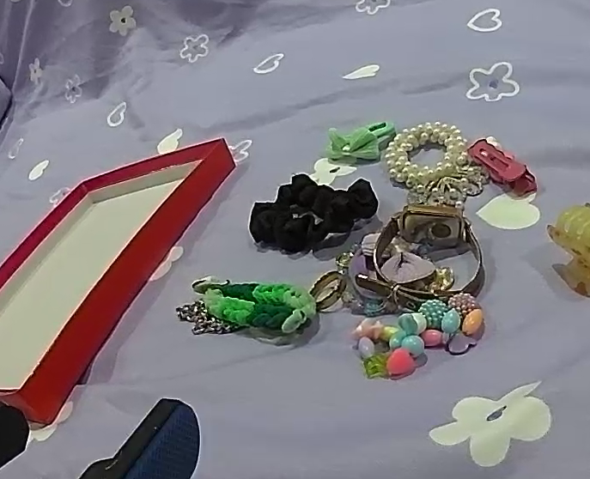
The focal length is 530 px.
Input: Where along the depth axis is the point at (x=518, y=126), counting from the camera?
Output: 33.5 centimetres
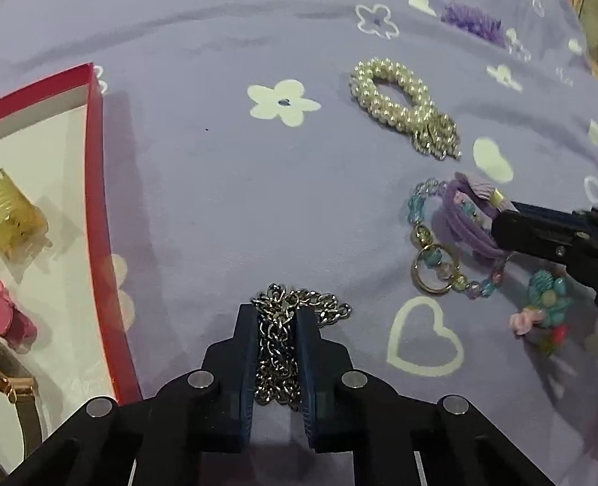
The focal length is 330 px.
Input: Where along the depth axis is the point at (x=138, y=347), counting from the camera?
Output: 11.3 centimetres
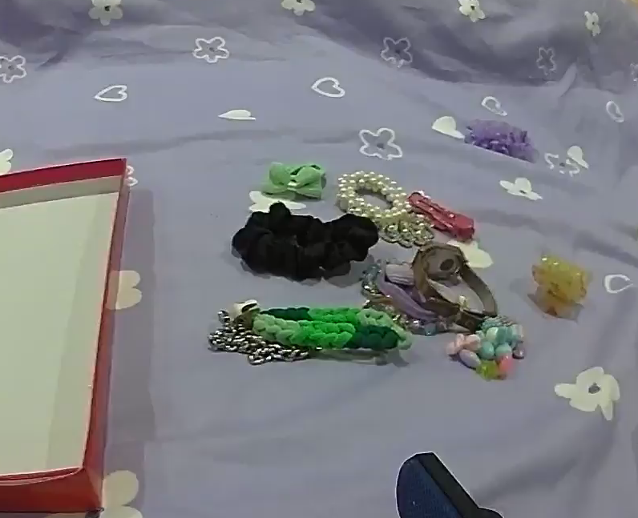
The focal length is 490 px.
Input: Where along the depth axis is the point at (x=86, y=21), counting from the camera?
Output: 50.6 centimetres
